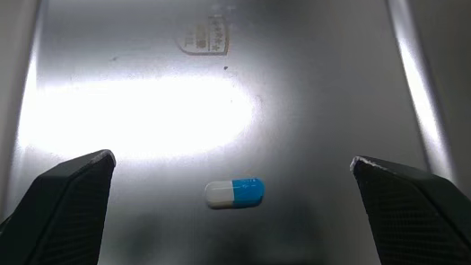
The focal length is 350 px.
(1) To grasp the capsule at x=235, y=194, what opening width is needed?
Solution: I'd put it at 11 mm.
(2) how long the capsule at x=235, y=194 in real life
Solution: Best guess, 21 mm.
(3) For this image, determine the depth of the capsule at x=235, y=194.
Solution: About 124 mm from the camera.
